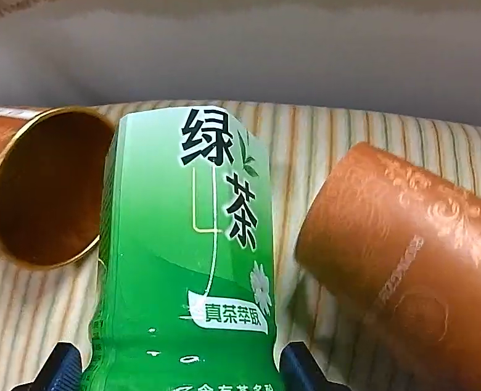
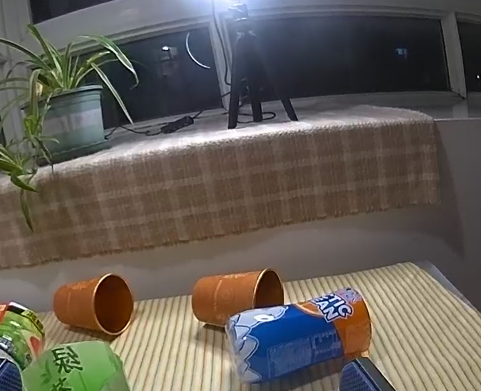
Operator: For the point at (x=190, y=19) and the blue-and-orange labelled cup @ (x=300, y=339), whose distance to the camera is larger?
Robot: point at (x=190, y=19)
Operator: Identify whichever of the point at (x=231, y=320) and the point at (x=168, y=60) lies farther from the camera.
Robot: point at (x=168, y=60)
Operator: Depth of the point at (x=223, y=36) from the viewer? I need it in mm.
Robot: 1179
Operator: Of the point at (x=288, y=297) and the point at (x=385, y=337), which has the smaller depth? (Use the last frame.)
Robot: point at (x=385, y=337)
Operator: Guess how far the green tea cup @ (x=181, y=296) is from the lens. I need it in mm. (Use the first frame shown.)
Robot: 91
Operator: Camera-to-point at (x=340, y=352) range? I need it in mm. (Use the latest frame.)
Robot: 313
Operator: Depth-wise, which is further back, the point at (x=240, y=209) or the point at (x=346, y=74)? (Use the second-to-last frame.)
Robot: point at (x=346, y=74)
